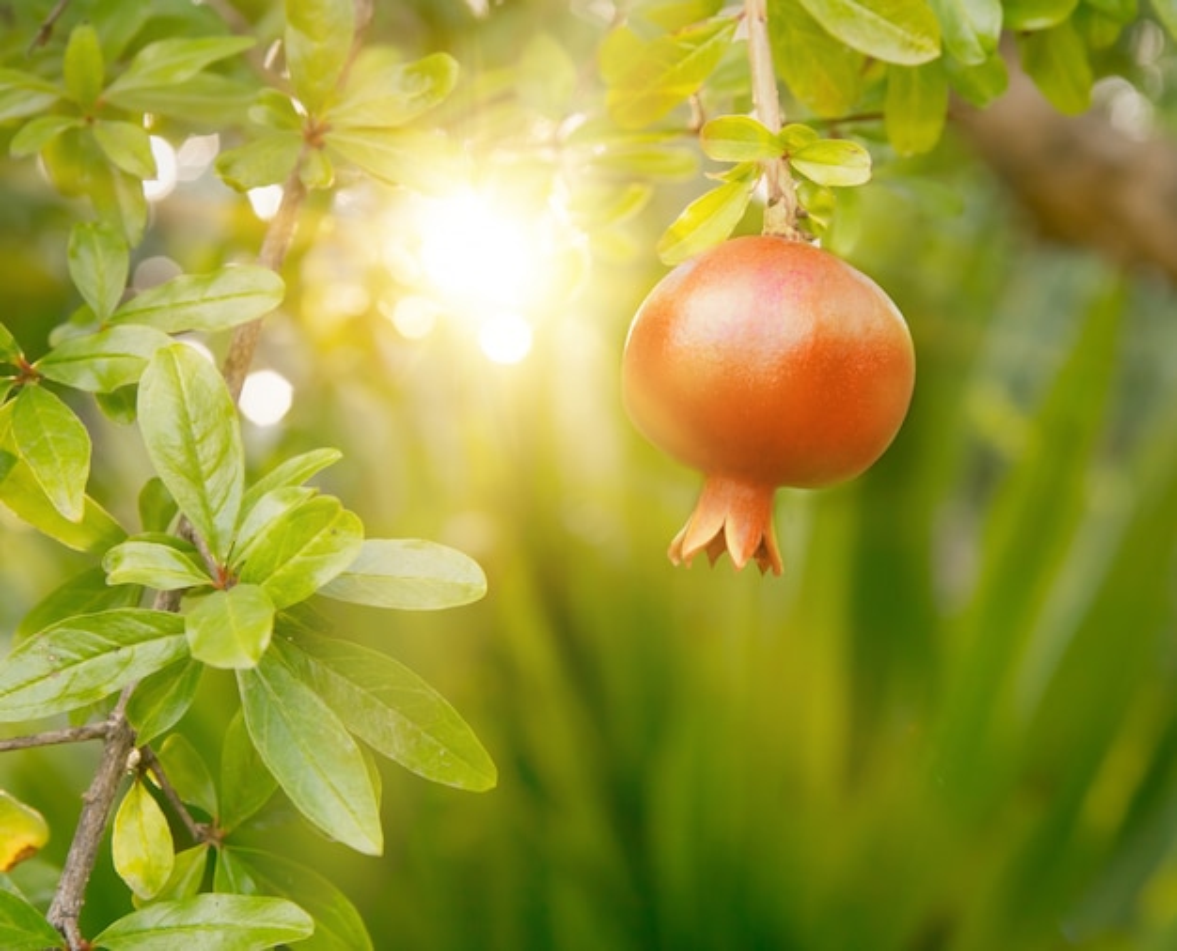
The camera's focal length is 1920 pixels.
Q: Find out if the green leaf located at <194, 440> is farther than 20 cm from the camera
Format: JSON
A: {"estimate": true}
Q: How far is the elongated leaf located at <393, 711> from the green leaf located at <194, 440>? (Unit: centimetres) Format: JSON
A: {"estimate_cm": 8.1}
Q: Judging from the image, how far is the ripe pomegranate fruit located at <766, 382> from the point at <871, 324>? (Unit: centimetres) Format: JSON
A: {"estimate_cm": 3.0}
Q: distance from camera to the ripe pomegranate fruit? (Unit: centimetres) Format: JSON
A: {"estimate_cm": 44.4}
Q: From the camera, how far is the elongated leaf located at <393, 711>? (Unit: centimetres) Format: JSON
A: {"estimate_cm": 46.0}
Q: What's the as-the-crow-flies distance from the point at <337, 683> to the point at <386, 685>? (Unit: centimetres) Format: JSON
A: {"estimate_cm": 1.2}
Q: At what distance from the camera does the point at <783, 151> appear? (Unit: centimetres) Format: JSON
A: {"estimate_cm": 45.3}
